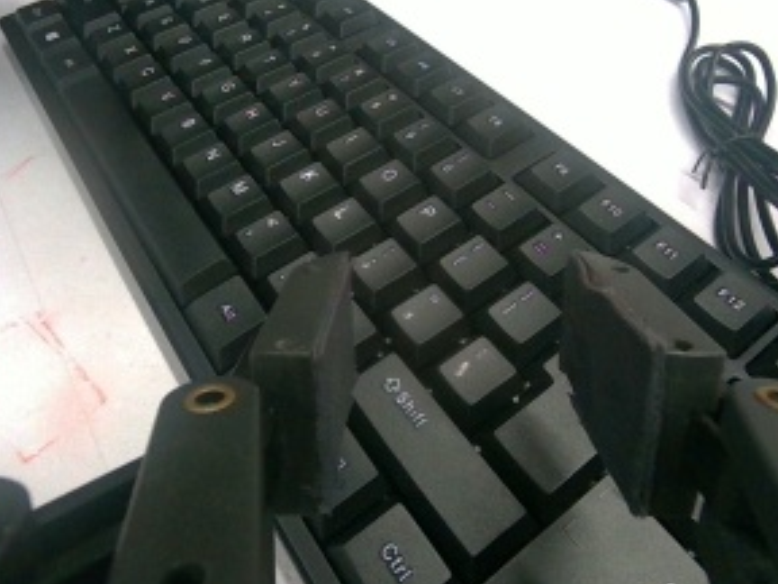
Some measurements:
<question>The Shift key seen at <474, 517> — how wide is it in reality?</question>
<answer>1.7 centimeters</answer>
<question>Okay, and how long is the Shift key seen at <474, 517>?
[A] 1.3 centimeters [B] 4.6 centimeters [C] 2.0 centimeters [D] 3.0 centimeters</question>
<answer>B</answer>
